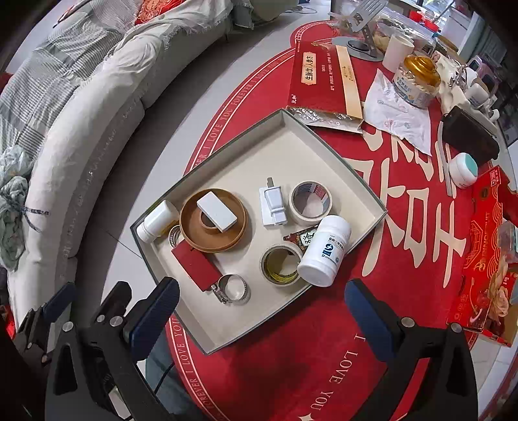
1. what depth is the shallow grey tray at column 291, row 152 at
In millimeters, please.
273
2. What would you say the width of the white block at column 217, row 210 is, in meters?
0.025
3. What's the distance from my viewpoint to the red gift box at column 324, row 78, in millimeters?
280
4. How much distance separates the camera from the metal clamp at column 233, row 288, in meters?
0.237
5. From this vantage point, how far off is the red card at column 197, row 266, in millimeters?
232
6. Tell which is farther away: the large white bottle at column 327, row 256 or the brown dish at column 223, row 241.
brown dish
